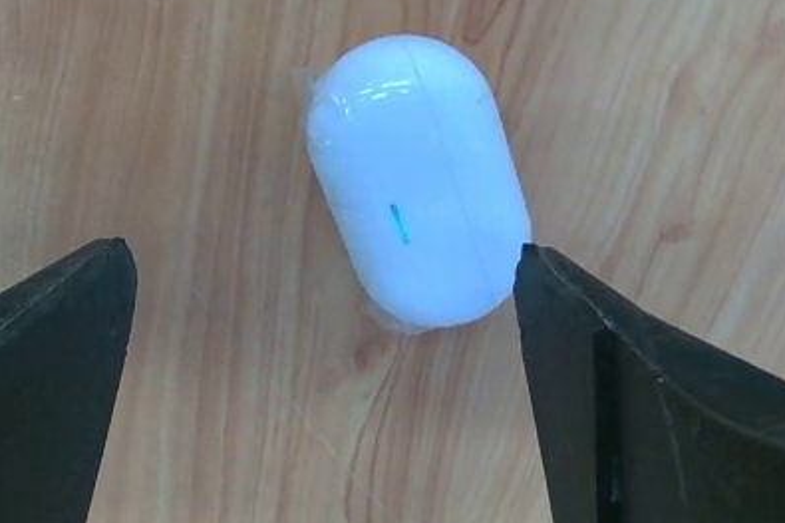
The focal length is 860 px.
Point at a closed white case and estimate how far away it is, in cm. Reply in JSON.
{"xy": [412, 179], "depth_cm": 17.2}
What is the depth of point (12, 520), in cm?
9.7
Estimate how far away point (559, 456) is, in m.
0.12
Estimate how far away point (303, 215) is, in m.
0.20
